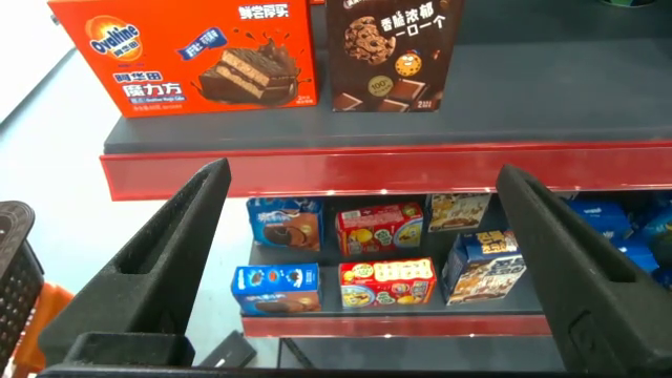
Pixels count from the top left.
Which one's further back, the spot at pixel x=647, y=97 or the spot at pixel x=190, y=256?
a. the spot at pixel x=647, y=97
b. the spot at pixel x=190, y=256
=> a. the spot at pixel x=647, y=97
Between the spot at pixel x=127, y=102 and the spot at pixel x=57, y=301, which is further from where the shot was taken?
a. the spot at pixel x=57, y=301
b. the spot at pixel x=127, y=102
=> a. the spot at pixel x=57, y=301
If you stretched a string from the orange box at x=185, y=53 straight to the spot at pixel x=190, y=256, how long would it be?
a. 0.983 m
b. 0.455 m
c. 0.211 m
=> c. 0.211 m
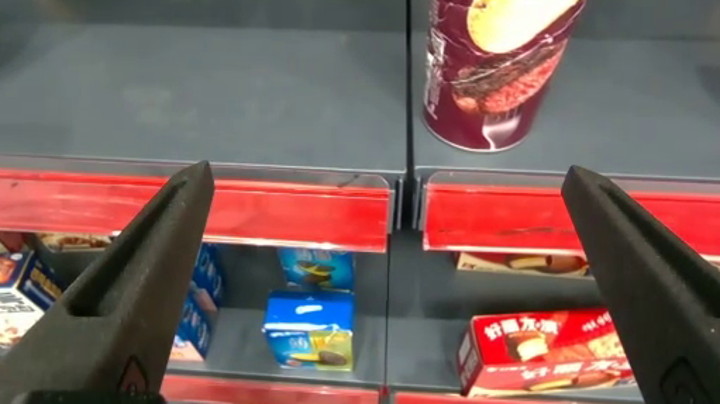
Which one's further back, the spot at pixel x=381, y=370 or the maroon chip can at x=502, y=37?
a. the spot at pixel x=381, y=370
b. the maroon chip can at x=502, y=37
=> a. the spot at pixel x=381, y=370
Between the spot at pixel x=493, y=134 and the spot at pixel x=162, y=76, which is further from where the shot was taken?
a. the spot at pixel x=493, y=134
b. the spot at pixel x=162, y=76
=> b. the spot at pixel x=162, y=76
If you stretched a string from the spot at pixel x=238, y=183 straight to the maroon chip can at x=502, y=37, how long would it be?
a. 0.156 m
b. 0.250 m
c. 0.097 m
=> a. 0.156 m
